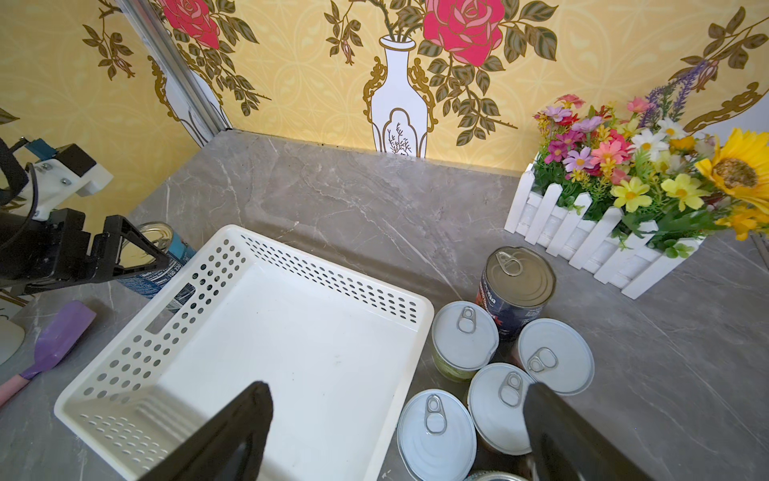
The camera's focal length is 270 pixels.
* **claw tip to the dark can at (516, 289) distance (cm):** 23.3
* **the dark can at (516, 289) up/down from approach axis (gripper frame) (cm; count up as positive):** -8.2
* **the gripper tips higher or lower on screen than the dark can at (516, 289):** lower
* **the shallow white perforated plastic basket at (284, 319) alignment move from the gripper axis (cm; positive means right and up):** (-16.3, -18.7)
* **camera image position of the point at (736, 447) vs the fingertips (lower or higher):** lower
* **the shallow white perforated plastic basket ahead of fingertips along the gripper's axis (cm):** 24.8
